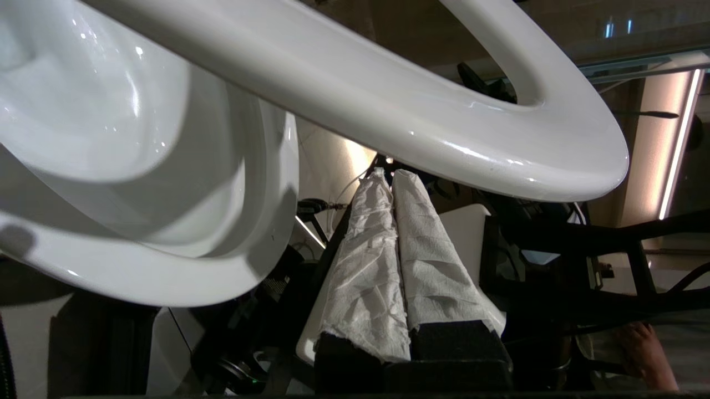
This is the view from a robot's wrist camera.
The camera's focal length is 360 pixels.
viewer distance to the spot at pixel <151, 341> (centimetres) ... 49.5
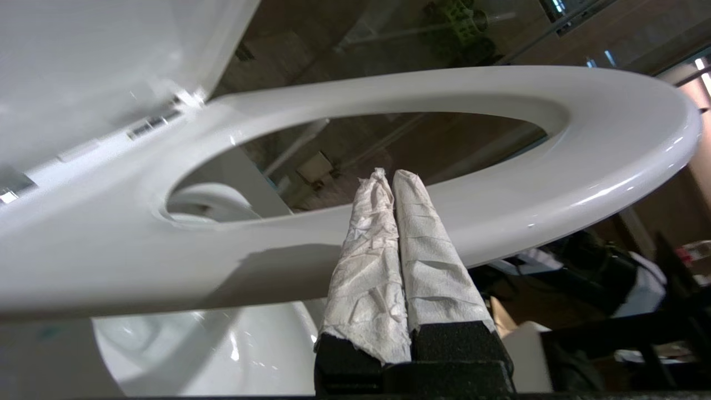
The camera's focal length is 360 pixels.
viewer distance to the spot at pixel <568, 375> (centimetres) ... 34.0
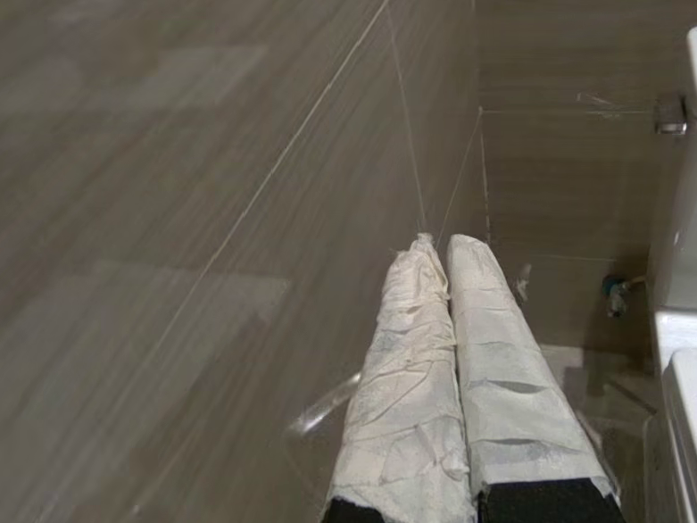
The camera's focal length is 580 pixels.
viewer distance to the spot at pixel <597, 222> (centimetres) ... 94.8
